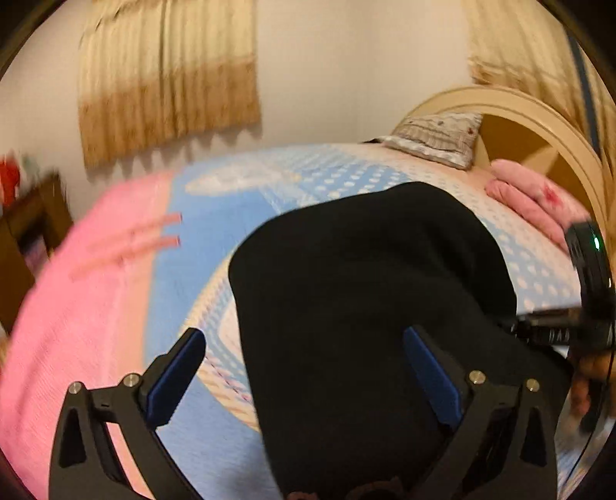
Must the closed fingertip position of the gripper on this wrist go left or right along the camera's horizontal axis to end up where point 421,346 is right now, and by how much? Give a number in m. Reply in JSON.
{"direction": "right", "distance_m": 0.054}

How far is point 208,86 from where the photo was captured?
1.181 m

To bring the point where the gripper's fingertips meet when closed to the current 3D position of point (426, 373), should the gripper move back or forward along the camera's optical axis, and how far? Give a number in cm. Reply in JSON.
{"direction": "back", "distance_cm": 4.9}

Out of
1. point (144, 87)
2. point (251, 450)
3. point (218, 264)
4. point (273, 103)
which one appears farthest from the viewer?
point (273, 103)

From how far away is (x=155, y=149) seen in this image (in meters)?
1.321

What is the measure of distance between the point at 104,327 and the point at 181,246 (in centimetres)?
21.4

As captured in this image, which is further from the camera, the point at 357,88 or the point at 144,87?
the point at 357,88

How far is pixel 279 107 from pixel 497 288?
180.4 cm

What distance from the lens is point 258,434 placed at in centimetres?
16.3

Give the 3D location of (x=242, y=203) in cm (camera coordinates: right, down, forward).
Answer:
(-13.9, -13.8, 54.3)

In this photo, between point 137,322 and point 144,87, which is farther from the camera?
point 144,87

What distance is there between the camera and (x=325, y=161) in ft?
2.725

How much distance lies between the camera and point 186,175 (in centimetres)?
80.5

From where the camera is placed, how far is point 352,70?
4.744 feet

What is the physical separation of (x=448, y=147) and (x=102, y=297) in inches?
56.59

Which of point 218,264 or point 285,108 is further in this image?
point 285,108

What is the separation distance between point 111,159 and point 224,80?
0.973m

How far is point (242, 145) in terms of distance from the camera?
1.582 meters

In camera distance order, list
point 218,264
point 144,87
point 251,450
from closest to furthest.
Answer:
point 251,450 → point 218,264 → point 144,87

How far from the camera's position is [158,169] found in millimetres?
1417

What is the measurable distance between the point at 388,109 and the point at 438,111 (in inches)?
19.45

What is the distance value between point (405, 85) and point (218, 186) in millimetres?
1490

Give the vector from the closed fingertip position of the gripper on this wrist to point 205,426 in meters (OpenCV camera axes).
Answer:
(-0.088, 0.119, 0.033)

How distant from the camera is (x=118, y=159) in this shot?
3.900 feet

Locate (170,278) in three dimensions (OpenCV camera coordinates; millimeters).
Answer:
(-206, 29, 332)

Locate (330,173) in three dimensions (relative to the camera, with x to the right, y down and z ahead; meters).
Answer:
(0.098, -0.274, 0.702)

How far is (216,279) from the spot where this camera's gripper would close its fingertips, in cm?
23.3
